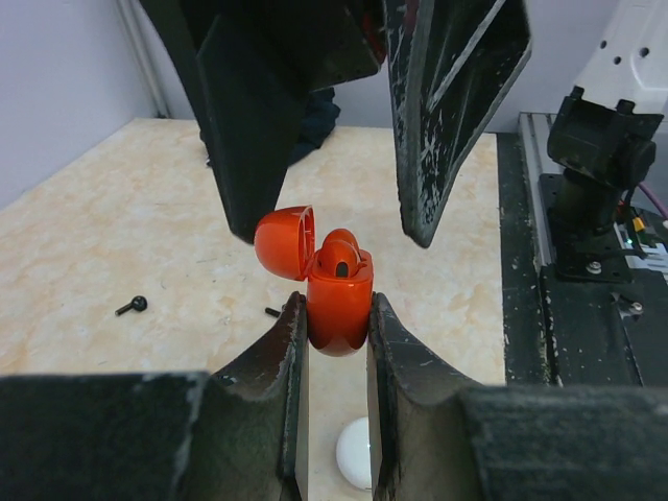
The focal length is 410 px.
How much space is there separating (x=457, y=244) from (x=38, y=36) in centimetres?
69.9

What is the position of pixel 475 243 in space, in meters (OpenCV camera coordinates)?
(0.157, -0.009, 0.470)

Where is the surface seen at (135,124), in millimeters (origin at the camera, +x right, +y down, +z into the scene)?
(-407, -252, 807)

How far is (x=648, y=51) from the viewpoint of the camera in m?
0.33

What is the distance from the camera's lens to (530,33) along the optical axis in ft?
0.41

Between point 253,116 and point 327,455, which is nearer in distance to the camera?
point 253,116

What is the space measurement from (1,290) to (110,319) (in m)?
0.16

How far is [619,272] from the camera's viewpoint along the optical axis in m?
0.41

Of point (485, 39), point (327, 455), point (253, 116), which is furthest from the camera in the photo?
point (327, 455)

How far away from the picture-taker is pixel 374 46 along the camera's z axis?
0.15 meters

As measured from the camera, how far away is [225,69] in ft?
0.47

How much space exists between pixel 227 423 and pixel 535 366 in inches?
14.96

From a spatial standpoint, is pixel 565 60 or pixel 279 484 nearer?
pixel 279 484

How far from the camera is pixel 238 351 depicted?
1.248ft

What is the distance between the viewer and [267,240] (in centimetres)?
12.1

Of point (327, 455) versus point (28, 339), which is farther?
point (28, 339)

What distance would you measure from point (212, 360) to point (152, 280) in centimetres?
14.6

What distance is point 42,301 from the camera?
0.45 metres

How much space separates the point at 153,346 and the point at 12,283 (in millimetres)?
229

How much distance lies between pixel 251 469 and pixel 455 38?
0.11 m

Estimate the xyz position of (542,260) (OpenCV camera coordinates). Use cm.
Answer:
(22.1, 1.0, 44.1)

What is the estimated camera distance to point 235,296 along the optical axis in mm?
433

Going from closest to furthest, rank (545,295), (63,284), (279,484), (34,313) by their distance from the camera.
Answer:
(279,484)
(545,295)
(34,313)
(63,284)
